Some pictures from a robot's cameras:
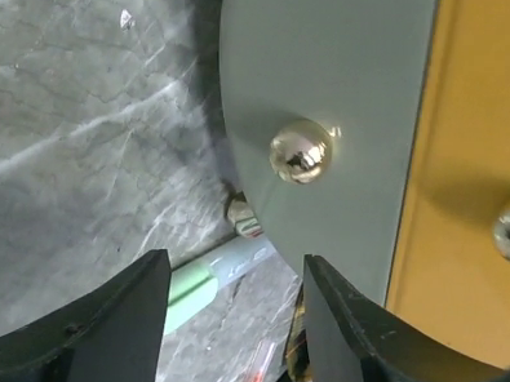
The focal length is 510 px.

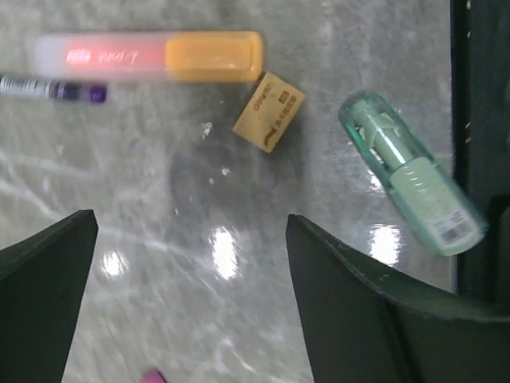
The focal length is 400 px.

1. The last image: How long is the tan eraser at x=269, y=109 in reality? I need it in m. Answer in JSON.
{"value_m": 0.032}
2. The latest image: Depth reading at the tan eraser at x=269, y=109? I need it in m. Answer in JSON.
{"value_m": 0.189}
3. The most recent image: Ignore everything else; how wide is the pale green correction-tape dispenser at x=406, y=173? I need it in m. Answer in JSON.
{"value_m": 0.025}
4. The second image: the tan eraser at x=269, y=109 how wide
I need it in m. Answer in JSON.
{"value_m": 0.022}
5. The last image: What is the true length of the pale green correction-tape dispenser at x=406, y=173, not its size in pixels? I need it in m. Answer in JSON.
{"value_m": 0.088}
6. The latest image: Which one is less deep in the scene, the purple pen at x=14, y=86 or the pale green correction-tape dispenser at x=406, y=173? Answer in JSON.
{"value": "pale green correction-tape dispenser"}
